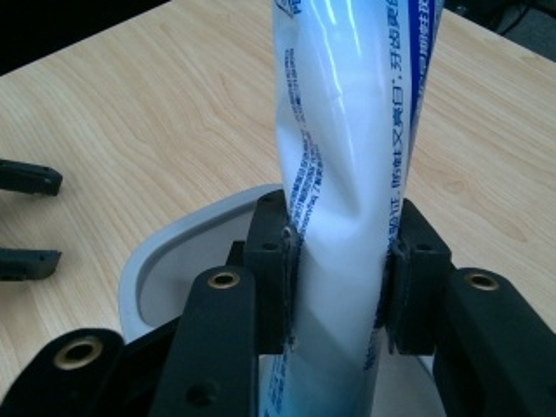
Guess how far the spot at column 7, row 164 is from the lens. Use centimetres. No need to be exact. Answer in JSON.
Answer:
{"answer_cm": 26}
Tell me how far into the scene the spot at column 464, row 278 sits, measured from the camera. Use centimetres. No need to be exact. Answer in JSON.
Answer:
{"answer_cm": 7}
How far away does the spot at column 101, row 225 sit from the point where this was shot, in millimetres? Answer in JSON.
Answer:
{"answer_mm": 278}
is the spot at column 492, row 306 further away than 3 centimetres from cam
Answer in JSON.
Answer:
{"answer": true}
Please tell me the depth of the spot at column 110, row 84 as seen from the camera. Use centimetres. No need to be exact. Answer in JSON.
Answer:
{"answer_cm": 36}
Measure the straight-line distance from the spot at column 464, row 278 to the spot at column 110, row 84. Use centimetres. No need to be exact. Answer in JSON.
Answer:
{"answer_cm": 37}
